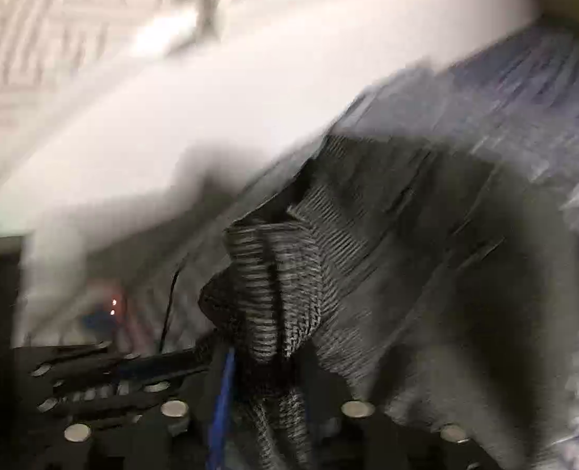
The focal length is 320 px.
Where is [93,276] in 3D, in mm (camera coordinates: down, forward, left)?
(47, 337, 236)

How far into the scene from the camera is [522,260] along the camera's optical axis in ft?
0.45

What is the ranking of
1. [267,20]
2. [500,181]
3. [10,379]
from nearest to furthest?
[10,379]
[500,181]
[267,20]

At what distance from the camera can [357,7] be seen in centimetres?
34.2

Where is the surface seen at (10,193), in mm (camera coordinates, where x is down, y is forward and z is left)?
(-48, 231, 273)

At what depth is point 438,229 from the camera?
0.17 m

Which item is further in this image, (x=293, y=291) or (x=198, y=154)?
(x=198, y=154)

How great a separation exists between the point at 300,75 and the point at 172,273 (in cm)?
27.9

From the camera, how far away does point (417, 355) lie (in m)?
0.14

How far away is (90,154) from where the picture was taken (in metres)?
0.27

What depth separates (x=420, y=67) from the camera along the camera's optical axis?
472 millimetres

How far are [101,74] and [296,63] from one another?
8.77 inches

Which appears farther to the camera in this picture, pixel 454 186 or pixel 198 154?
pixel 198 154

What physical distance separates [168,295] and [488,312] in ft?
0.94

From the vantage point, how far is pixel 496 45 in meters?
0.54

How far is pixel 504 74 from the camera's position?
17.81 inches

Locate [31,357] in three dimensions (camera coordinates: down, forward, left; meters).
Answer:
(0.062, 0.119, 0.133)

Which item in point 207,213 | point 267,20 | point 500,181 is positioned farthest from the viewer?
point 207,213

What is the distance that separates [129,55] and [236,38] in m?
0.12

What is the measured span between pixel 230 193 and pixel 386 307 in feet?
0.93

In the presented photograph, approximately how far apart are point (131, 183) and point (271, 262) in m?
0.27

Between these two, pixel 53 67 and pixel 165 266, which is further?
pixel 165 266

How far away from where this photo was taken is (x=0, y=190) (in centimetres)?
22.1
